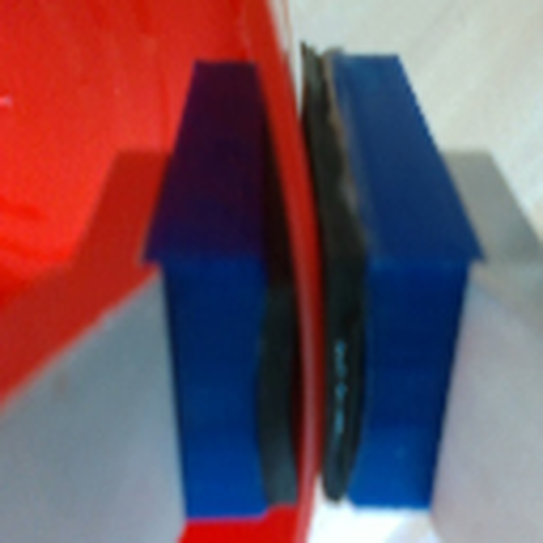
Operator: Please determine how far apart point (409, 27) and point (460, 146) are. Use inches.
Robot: 2.1 in
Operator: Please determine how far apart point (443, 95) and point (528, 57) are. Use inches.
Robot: 1.6 in
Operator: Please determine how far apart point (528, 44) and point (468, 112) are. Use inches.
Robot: 1.2 in
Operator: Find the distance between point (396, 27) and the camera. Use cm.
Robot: 19.9 cm
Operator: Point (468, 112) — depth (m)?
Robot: 0.228 m
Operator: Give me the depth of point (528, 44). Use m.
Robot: 0.224 m
